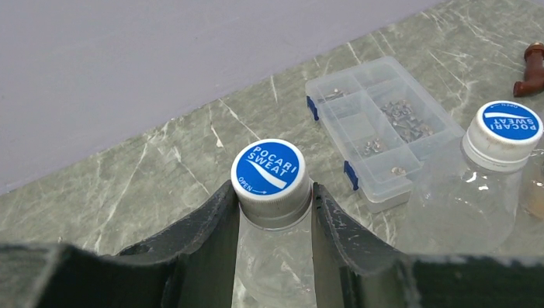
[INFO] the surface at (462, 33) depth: 54.0 cm
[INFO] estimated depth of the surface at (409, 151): 36.4 cm
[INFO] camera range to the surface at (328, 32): 54.6 cm
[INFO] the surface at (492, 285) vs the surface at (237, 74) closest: the surface at (492, 285)
